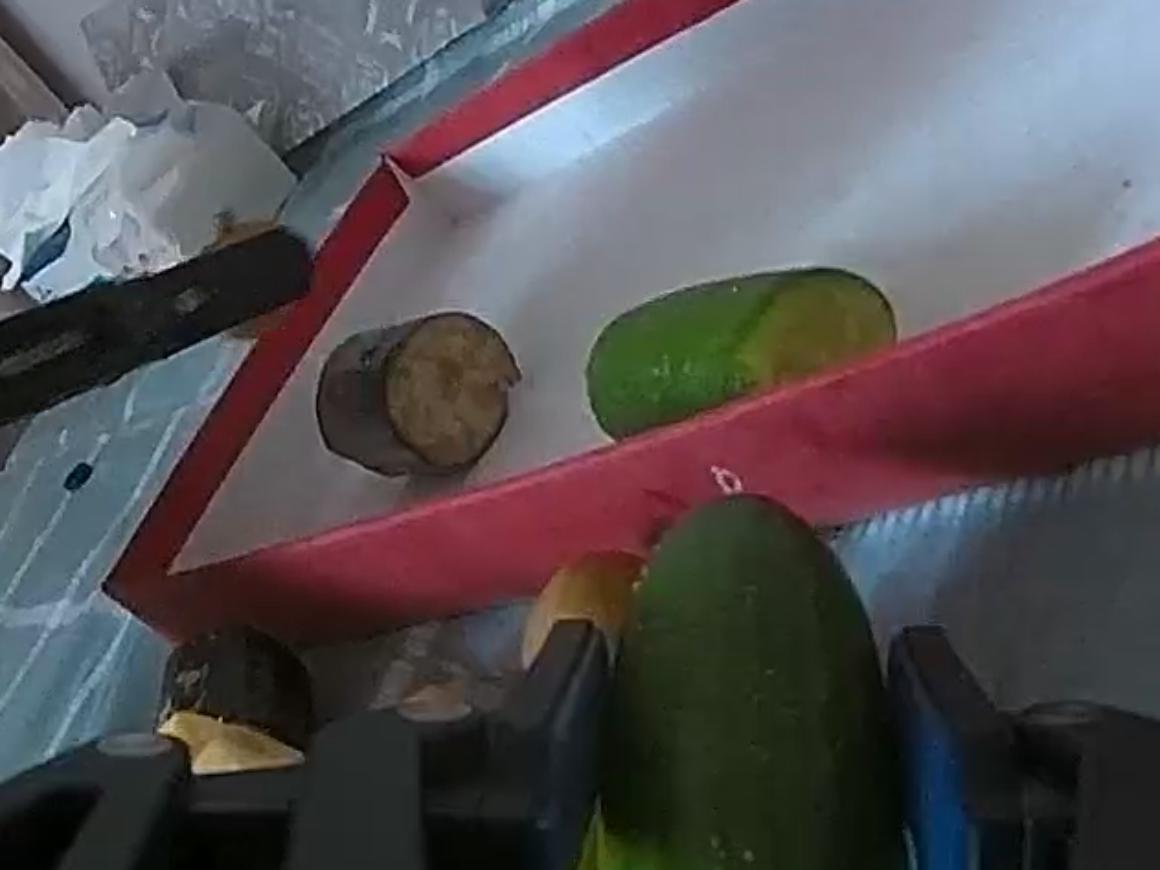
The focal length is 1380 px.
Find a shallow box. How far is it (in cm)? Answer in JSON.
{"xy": [1083, 352], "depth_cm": 17.3}
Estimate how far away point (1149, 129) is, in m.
0.237
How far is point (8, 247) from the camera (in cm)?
68.8
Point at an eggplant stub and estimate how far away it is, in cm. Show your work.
Position in the image: (421, 389)
Edge pixels: (319, 411), (515, 383)
Size in the image = √((515 - 319)² + (411 - 383)²) = 198 px
Actual size ≈ 4.7 cm
Distance from the camera = focal length × actual size / size in the image = 1380 × 4.7 / 198 = 32.8 cm
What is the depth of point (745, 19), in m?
0.376
